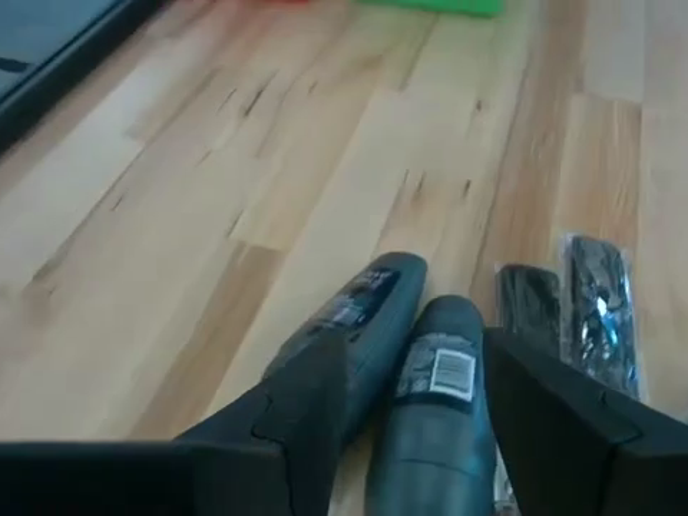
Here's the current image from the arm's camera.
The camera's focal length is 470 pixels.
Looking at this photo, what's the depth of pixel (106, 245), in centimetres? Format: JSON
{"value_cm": 27.3}

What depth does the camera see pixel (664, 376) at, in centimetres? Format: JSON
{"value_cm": 19.1}

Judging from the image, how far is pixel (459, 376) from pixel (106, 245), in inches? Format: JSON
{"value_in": 8.3}

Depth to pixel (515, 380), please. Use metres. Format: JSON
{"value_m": 0.083}

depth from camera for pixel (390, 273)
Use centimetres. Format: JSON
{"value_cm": 20.8}

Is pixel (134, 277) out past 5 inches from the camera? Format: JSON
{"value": true}

